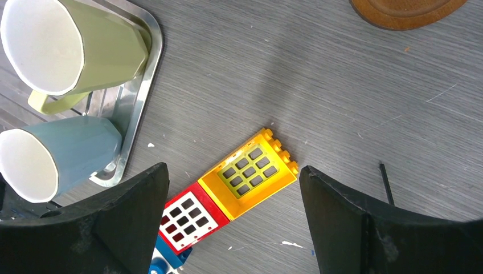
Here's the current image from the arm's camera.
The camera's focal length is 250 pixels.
How far is the brown coaster @ column 395, row 14 from where the fingertips are (cm)? It measures 20.5 centimeters.
How much farther forward along the approach axis is the metal tray @ column 116, row 103 than the fingertips (cm)? Estimated 17.1 centimeters.
sideways offset the metal tray @ column 116, row 103 vs gripper
Report lengths in cm. From here, 16.2 centimeters left.
